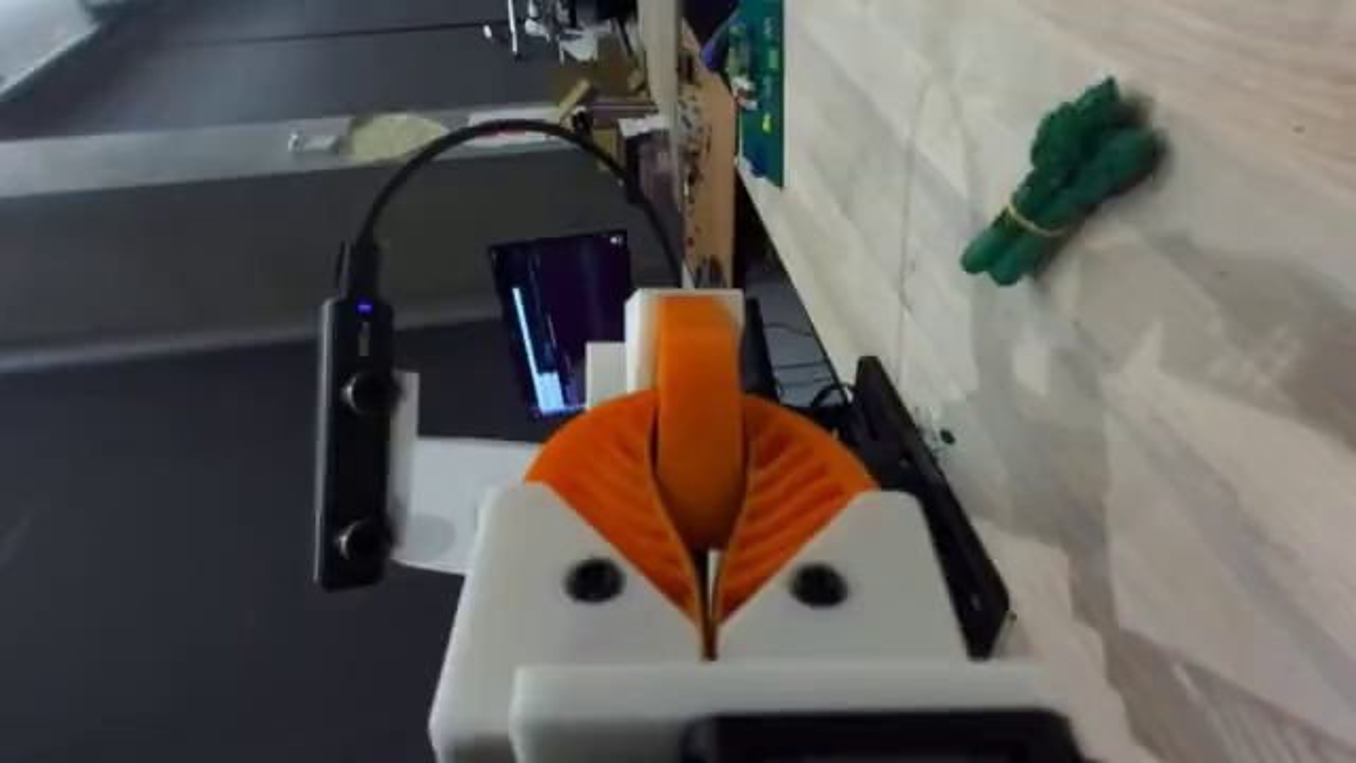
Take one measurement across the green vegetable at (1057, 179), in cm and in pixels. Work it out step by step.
True span ≈ 8.9 cm
Edge pixels: (960, 266), (1140, 107)
Span in pixels = √((1140 - 960)² + (266 - 107)²) = 240 px
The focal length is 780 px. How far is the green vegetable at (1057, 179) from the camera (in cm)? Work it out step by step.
Depth = focal length × true span / span in pixels = 780 × 8.9 / 240 = 28.9 cm
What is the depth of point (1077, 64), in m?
0.28
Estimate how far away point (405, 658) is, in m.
2.30
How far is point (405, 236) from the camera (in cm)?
363.8
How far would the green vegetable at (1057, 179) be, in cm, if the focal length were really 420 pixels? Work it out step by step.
Depth = focal length × true span / span in pixels = 420 × 8.9 / 240 = 15.6 cm
